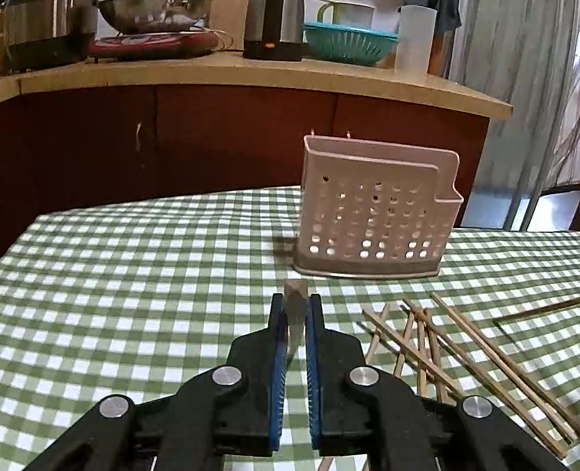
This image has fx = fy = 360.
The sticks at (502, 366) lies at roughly 29.7 centimetres from the camera.
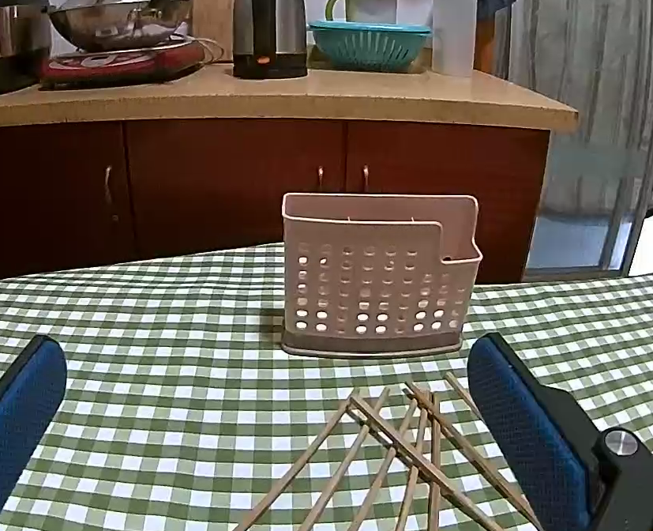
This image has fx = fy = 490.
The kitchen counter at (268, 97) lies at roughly 70.8 centimetres from the camera.
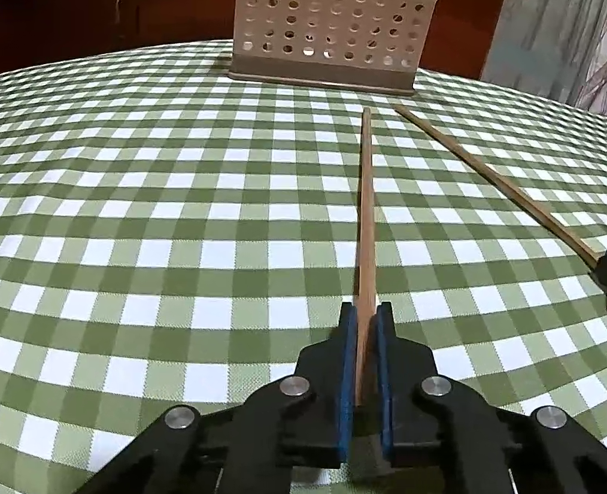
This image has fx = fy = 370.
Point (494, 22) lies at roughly 57.9 centimetres from the camera.
